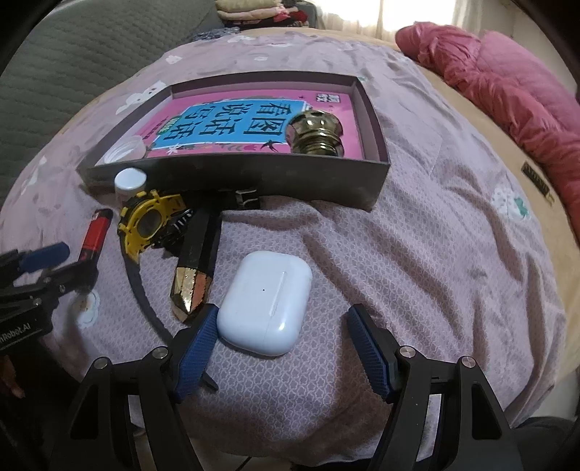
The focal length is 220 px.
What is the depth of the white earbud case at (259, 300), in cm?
11.0
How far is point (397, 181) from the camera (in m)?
0.15
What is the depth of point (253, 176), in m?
0.14
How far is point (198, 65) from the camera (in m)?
0.40
